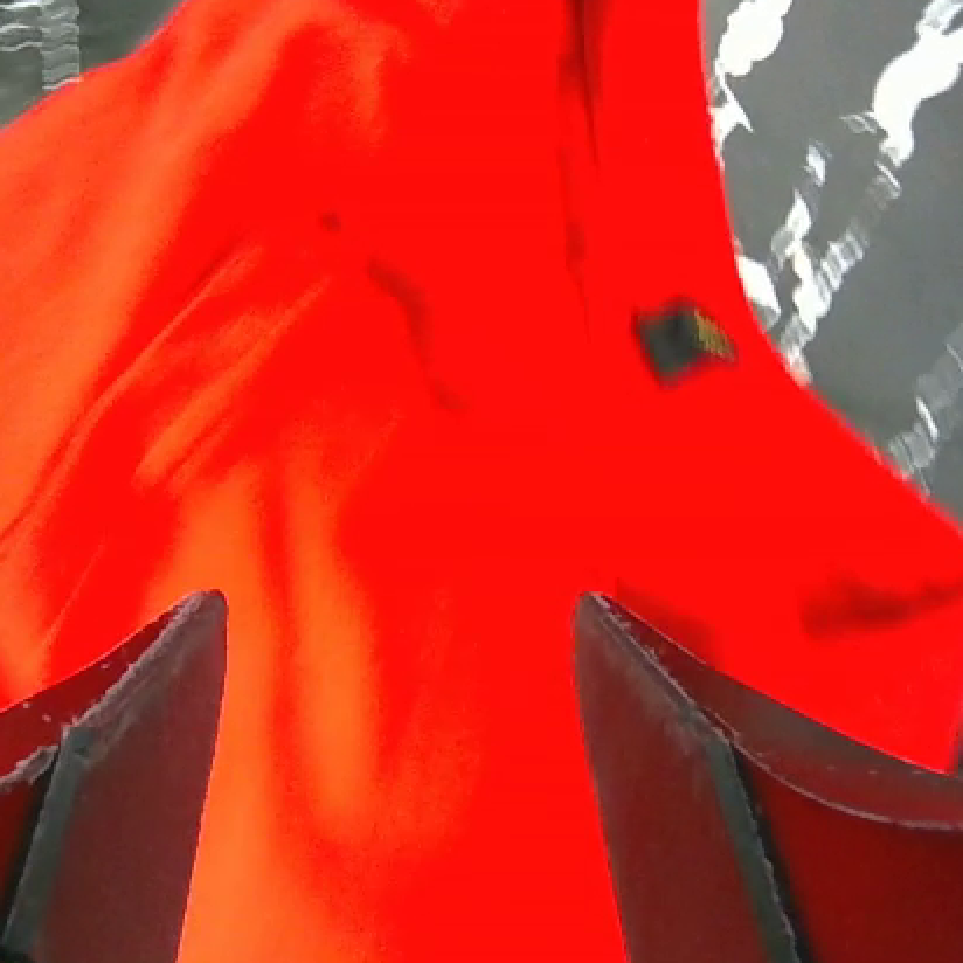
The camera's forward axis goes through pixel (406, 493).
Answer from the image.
In the camera's frame, with x right, y up, z backward, what is the (x, y, z) position of the small black tag in centimetres?
(5.8, 3.3, -19.4)
